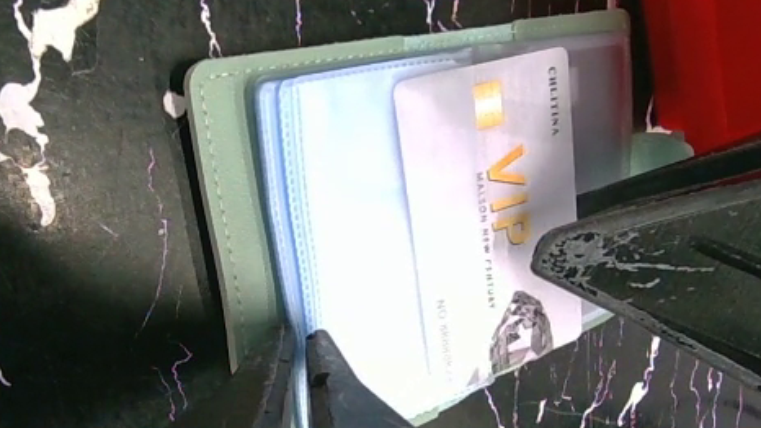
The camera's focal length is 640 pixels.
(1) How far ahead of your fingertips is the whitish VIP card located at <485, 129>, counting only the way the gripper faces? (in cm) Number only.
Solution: 5.1
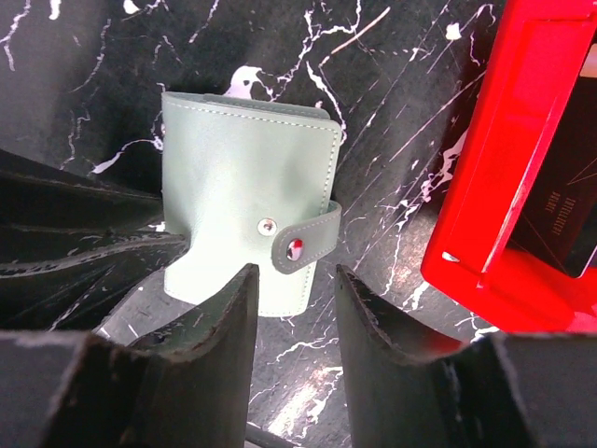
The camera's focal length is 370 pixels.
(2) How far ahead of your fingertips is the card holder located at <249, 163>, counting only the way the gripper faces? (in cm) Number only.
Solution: 4.4
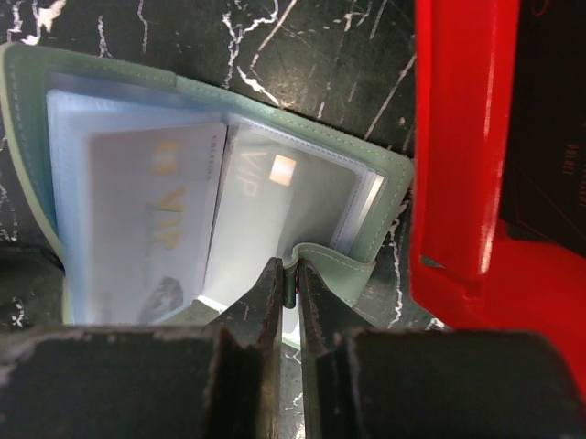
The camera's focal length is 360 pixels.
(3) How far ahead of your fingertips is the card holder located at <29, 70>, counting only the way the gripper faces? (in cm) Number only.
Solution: 1.8
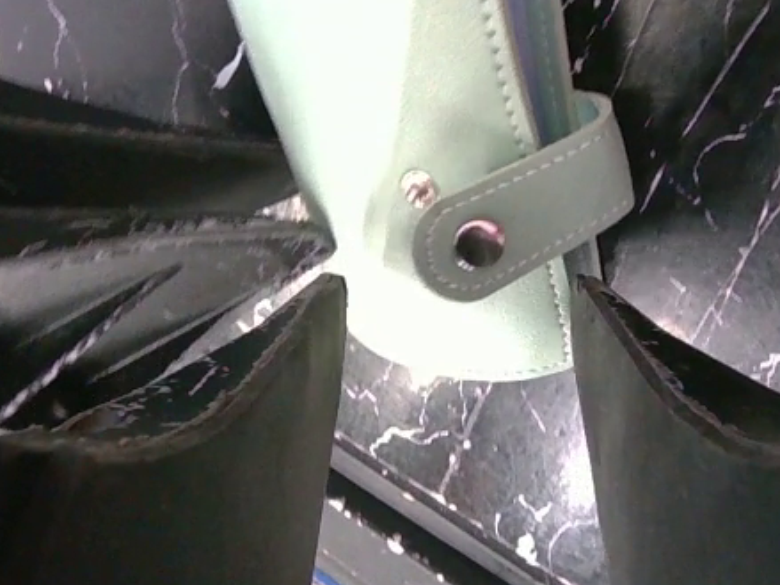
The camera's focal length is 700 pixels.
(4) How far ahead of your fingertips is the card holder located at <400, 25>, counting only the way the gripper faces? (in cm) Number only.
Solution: 2.7
